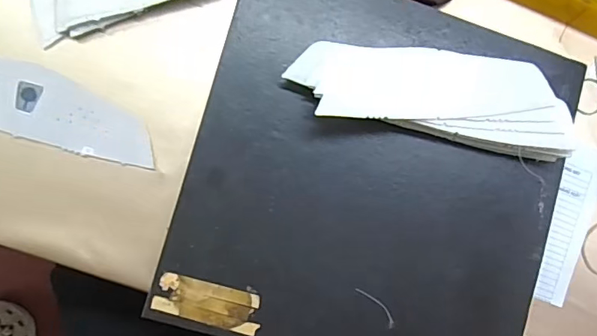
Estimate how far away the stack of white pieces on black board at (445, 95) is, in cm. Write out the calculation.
Edges: (285, 71), (573, 122)
True size ~ 23.3 cm
Apparent size = sqrt((573 - 285)**2 + (122 - 71)**2) = 292 px
Focal length ~ 480 px
Depth = focal length * true size / apparent size = 480 * 23.3 / 292 = 38.3 cm
